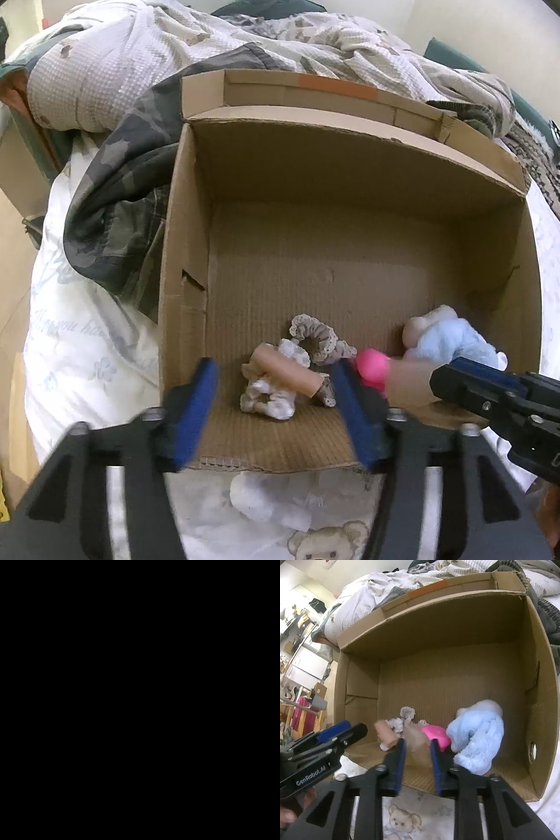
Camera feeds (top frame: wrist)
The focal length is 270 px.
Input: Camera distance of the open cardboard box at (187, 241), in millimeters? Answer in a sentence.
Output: The range from the camera to the open cardboard box at (187, 241) is 147 millimeters.
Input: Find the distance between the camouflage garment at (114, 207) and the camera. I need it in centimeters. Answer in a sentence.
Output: From the lens, the camouflage garment at (114, 207) is about 20.1 centimeters away.
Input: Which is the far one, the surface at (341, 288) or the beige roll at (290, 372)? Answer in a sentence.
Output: Comparing how far the surface at (341, 288) and the beige roll at (290, 372) are from the camera, the farther is the surface at (341, 288).
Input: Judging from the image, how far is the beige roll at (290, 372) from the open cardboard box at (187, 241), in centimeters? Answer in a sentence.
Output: The beige roll at (290, 372) and the open cardboard box at (187, 241) sit about 10.7 centimeters from each other.
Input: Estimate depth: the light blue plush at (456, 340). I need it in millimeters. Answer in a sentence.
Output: The light blue plush at (456, 340) has a depth from the camera of 175 millimeters.
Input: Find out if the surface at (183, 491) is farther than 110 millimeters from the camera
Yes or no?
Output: Yes
